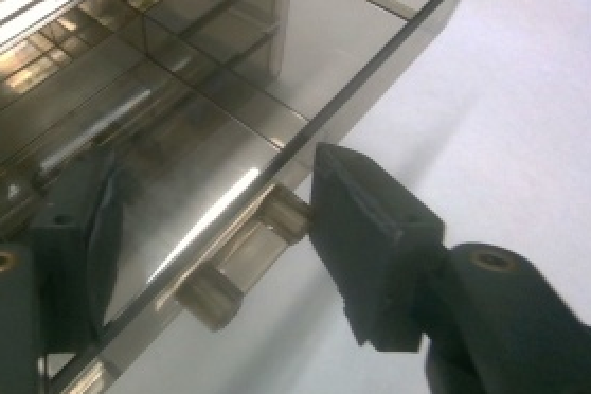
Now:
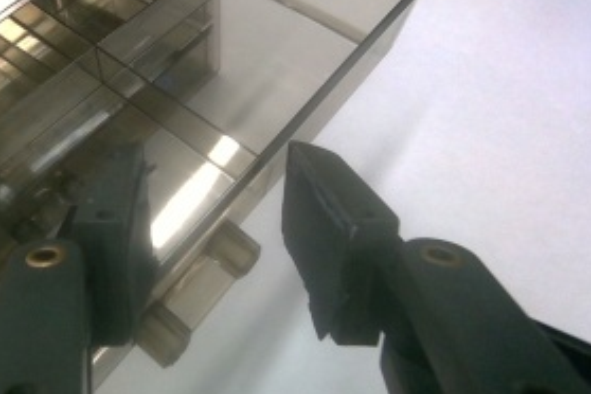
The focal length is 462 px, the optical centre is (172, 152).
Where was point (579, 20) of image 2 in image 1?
out of view
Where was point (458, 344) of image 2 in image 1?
on the gripper
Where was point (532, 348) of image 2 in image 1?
on the gripper
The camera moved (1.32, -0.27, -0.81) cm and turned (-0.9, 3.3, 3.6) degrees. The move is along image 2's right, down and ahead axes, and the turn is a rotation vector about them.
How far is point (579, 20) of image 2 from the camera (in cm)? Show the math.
Same point in image 1: out of view, so can't triangulate
Estimated depth ≈ 25.8 cm
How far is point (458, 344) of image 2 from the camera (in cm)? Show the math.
Same point in image 1: it moves with the camera, so can't triangulate
Estimated depth ≈ 5.1 cm
